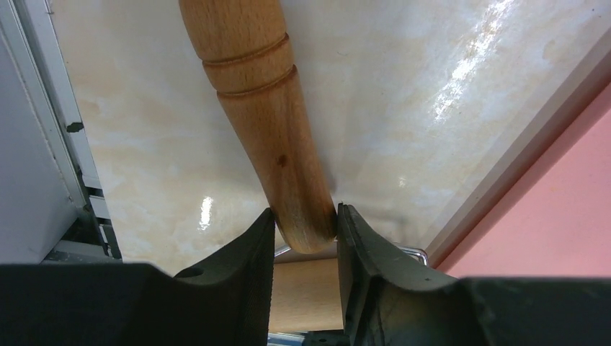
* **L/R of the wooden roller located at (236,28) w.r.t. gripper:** left
